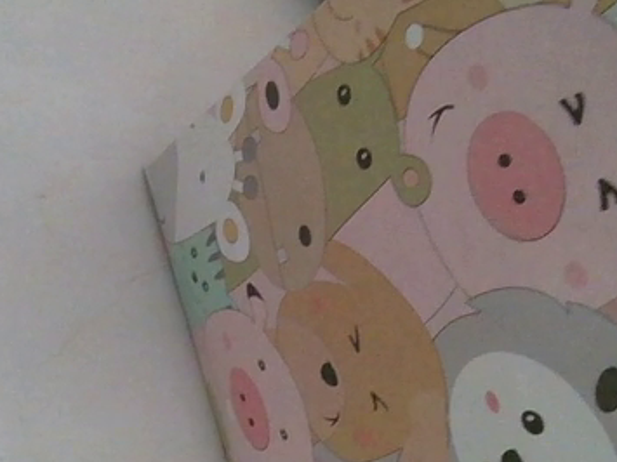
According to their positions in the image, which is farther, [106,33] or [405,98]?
[106,33]

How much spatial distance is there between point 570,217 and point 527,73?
3.0 cm

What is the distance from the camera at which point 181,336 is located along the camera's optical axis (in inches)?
10.19

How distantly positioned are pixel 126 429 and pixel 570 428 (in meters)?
0.15

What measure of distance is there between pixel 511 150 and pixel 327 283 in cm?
6.6

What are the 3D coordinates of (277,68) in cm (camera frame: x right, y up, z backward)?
(-0.9, 4.6, -20.0)

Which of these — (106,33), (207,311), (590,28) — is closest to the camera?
(590,28)

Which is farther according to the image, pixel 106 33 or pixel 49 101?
pixel 106 33

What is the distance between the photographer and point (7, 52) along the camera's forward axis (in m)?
0.25

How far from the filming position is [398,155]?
0.553ft

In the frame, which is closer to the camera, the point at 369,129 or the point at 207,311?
the point at 369,129

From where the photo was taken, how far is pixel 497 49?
0.482 ft

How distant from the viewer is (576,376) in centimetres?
14.3

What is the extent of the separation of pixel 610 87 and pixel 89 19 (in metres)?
0.21

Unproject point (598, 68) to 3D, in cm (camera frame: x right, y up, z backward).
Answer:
(5.3, 2.9, -13.3)

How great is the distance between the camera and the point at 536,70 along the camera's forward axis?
0.14 m

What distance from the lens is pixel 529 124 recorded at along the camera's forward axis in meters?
0.14

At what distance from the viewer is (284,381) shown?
0.21 meters

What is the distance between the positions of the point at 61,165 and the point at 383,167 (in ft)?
0.43

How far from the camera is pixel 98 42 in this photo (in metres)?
0.27

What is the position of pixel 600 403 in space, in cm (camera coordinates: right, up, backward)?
(5.8, -3.5, -14.0)

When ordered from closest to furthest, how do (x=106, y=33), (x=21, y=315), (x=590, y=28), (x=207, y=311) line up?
1. (x=590, y=28)
2. (x=21, y=315)
3. (x=207, y=311)
4. (x=106, y=33)

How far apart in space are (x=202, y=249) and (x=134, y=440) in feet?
0.24
